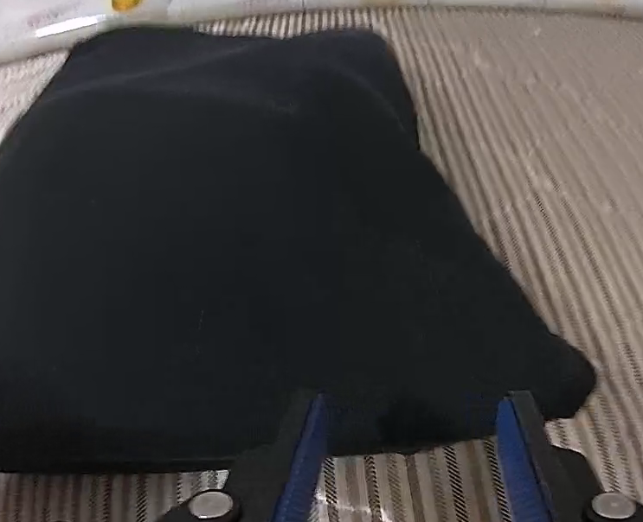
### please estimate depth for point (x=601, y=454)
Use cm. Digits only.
18.7

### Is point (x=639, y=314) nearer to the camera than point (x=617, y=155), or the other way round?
point (x=639, y=314)

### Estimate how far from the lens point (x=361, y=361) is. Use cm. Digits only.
16.7

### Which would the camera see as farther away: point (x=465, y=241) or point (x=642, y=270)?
point (x=642, y=270)

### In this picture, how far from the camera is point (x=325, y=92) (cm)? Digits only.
26.1

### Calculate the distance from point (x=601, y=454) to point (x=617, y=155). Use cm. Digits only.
21.6

